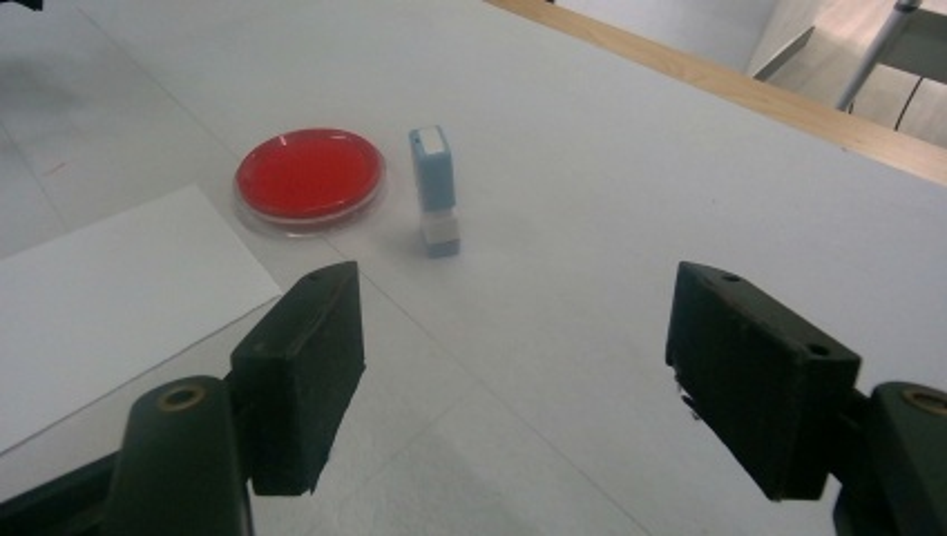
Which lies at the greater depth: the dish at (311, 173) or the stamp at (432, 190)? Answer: the dish
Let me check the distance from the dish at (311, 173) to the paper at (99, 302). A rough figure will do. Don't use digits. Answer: eleven centimetres
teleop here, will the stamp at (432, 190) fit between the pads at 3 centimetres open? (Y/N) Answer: Y
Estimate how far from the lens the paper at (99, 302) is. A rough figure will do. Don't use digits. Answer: twenty-one centimetres
